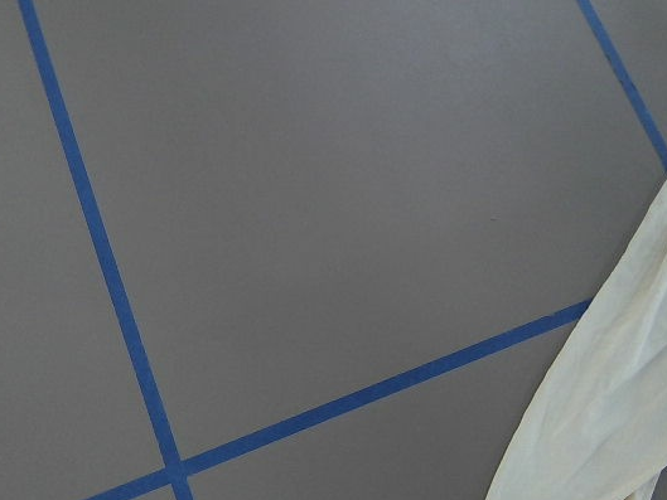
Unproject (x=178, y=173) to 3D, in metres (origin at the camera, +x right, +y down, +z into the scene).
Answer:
(-0.107, -0.053, 0.401)

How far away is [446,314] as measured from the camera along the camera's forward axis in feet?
1.304

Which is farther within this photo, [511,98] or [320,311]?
[511,98]

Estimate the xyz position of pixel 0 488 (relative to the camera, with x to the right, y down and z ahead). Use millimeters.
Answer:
(-201, 144, 342)

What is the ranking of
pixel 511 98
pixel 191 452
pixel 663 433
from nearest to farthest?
pixel 191 452, pixel 663 433, pixel 511 98

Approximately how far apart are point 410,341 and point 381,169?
0.402 ft

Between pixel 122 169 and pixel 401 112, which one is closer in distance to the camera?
pixel 122 169

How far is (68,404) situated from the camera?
0.357m

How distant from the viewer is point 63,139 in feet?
1.306

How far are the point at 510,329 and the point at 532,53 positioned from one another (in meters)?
0.212

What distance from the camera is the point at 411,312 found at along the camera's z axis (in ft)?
1.296

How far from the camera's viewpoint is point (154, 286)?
0.381m

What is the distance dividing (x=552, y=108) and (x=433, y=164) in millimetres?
103

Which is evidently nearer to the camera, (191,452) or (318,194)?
(191,452)

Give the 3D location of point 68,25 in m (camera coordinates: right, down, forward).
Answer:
(-0.191, -0.162, 0.419)

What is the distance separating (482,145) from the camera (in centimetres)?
43.1

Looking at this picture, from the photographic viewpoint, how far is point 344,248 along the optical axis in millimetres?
401

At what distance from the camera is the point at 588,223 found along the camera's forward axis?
0.424m

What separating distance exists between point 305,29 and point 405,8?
3.10 inches

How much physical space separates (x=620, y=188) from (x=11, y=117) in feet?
1.421

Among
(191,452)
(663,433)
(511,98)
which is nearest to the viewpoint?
(191,452)

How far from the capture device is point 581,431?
1.253 ft

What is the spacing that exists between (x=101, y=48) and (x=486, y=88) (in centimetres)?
28.1
